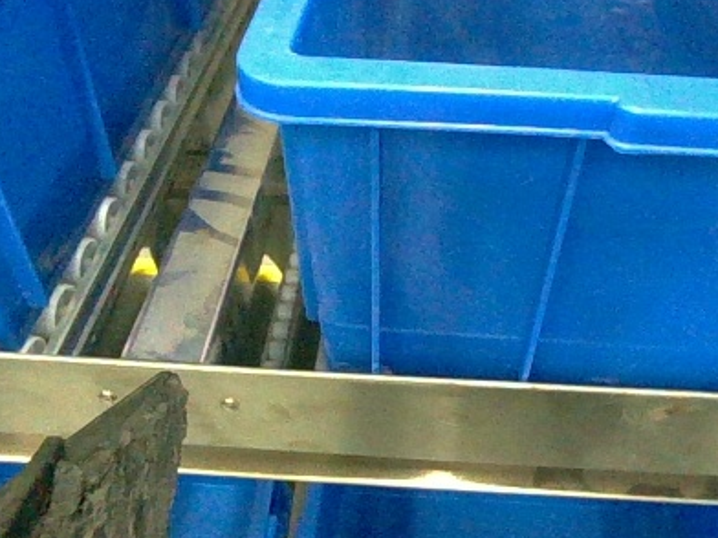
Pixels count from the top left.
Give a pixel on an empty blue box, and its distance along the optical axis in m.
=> (618, 125), 0.205 metres
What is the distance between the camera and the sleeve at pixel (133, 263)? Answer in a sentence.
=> I can't answer that: there isn't a sleeve in the photo.
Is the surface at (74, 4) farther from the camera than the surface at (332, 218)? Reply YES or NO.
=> YES
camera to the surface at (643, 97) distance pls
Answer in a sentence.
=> The camera is separated from the surface at (643, 97) by 0.204 metres.
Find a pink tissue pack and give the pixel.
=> I don't see any pink tissue pack in this image.
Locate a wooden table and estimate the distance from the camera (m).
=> The camera can't see the wooden table from here.
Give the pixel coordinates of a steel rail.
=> (563, 427)
